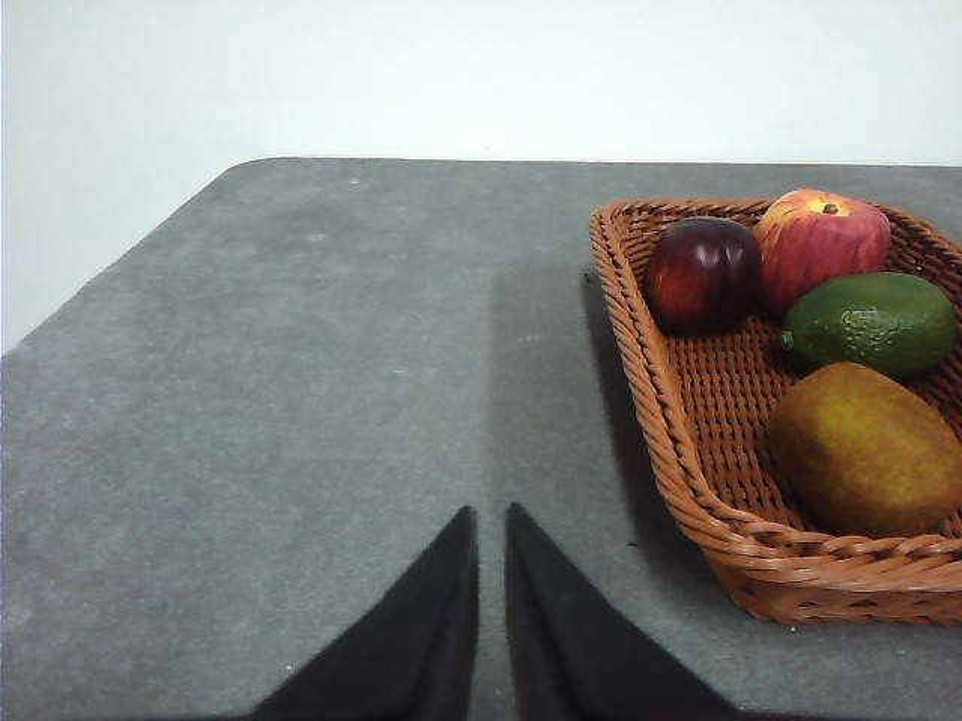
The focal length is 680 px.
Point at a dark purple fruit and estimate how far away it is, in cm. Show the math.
Pixel: (704, 272)
Edge pixels: (644, 275), (759, 275)
Apparent size = 759 − 644 = 115 px
Physical size ≈ 6.1 cm
Depth = focal length × physical size / apparent size = 680 × 6.1 / 115 = 36.1 cm
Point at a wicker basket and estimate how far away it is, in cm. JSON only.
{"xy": [707, 496], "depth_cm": 20.7}
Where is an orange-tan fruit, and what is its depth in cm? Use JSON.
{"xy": [868, 448], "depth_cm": 24.6}
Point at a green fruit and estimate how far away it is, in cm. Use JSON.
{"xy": [871, 319], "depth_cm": 31.9}
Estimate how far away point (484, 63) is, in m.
0.664
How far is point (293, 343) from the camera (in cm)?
40.4
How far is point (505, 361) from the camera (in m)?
0.389
